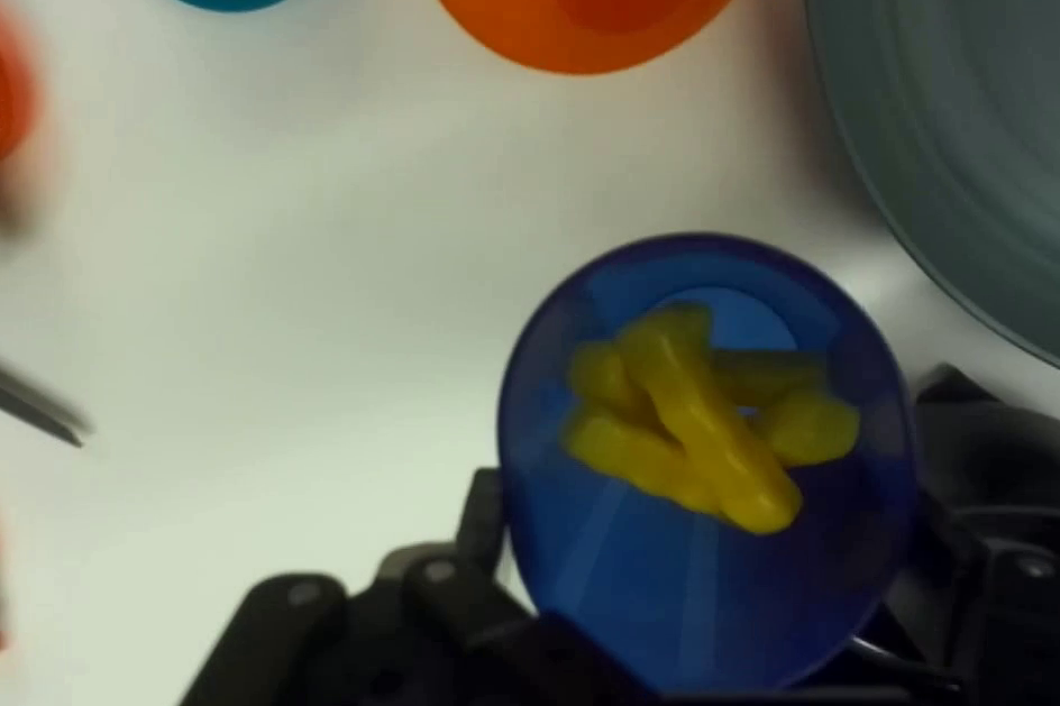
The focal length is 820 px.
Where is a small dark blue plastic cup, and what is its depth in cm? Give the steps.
Position in the image: (723, 608)
Endpoints: (504, 479), (914, 448)
Size in pixels = sqrt((914 - 504)^2 + (479 - 448)^2) = 411 px
Actual size: about 7.1 cm
Distance from the camera = focal length * actual size / size in pixels = 820 * 7.1 / 411 = 14.2 cm
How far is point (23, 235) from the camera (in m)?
0.30
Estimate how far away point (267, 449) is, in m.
0.31
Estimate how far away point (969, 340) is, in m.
0.25
